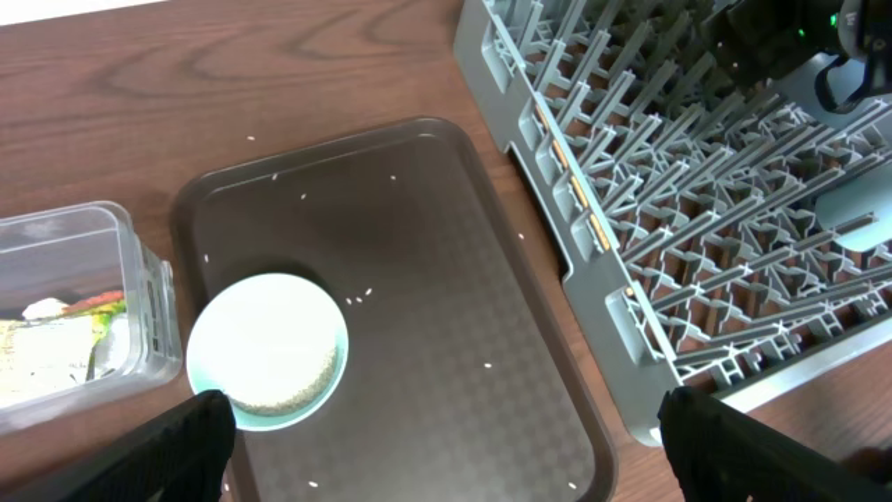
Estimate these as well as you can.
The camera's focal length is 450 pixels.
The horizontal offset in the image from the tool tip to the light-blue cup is 5.3 inches to the left.
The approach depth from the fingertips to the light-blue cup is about 9.8 inches.
